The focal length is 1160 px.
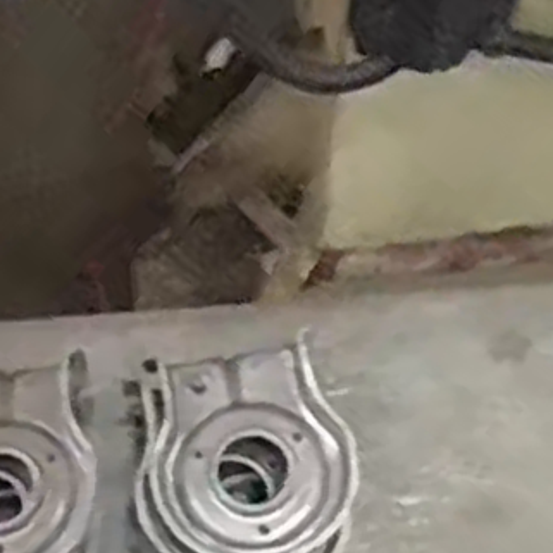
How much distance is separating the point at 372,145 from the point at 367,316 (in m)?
0.10

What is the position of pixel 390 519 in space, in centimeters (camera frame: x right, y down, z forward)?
(6.1, 13.2, 62.6)

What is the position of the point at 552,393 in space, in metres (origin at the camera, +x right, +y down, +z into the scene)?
(0.159, 0.068, 0.680)

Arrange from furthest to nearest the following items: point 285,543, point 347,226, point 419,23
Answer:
point 347,226
point 285,543
point 419,23

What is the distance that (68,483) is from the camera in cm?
59.0

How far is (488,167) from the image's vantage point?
2.354 feet

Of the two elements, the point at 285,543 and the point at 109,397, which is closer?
the point at 285,543

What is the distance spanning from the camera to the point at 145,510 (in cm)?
58.5

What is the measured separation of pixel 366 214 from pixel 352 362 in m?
0.10

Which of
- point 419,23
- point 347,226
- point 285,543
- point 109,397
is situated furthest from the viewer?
point 347,226

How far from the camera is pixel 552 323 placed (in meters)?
0.70

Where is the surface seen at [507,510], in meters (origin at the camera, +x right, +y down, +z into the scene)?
(0.127, 0.129, 0.640)

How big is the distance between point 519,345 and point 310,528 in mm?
190

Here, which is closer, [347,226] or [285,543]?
[285,543]

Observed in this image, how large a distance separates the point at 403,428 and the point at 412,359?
4.8 cm

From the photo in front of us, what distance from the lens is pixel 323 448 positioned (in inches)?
23.91

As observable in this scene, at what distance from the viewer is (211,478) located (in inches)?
23.45

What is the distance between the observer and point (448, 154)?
707 millimetres

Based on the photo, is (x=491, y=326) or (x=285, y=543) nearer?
(x=285, y=543)

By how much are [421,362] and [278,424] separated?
4.57 inches

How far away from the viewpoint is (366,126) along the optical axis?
2.258 ft

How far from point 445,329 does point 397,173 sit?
3.90 inches

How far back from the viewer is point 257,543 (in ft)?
1.91
